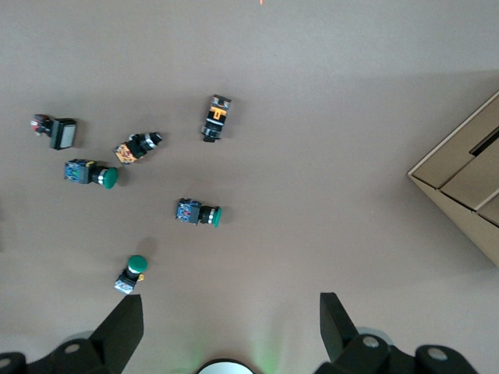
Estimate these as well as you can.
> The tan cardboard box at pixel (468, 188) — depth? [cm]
42.2 cm
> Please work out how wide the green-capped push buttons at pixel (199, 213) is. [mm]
39 mm
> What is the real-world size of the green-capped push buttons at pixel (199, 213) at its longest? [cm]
8.1 cm
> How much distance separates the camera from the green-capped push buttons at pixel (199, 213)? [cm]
54.7 cm
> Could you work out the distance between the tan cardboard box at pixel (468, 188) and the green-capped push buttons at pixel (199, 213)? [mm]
422 mm
